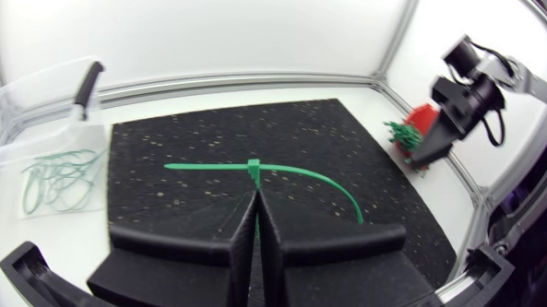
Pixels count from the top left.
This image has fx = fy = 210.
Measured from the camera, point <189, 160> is 329 mm away.
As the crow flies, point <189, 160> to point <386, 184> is 404 mm.
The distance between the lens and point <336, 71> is 714 mm.
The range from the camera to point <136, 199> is 255 mm.
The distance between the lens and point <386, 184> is 412 mm.
